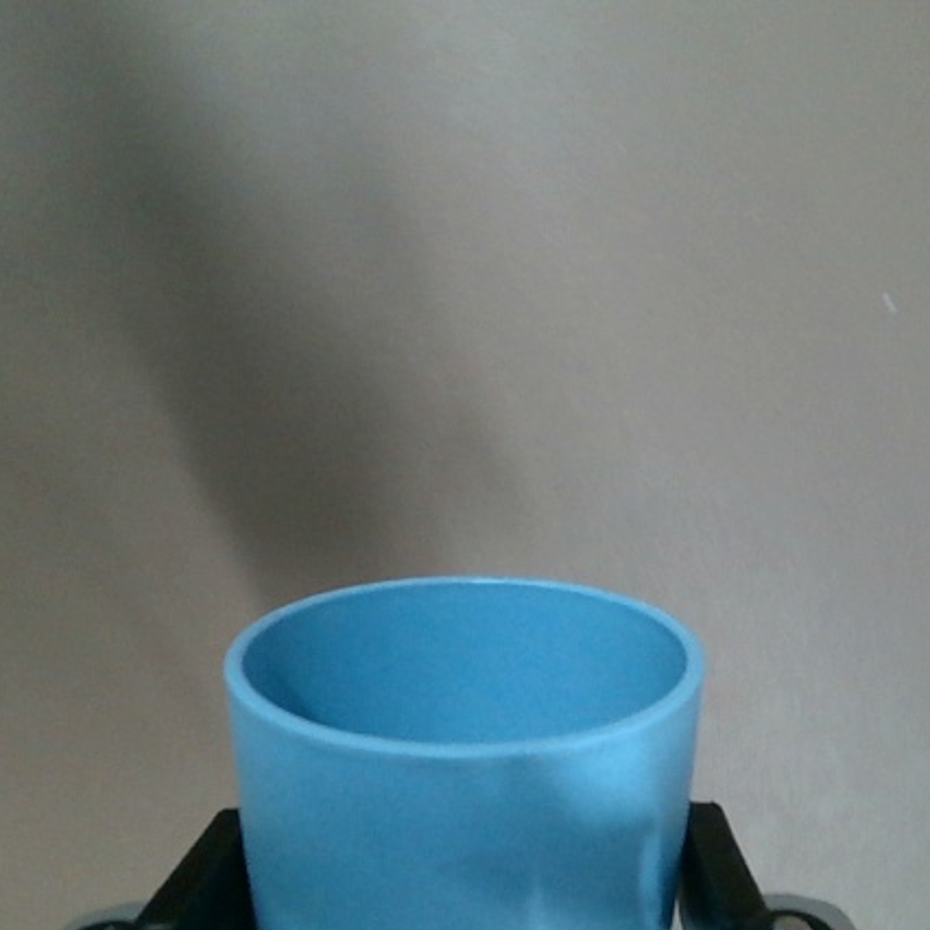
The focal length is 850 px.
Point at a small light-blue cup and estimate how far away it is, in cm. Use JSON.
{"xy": [525, 861], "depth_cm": 12.0}
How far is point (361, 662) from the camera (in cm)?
17.7
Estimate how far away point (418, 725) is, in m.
0.184
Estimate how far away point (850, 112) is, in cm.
30.6
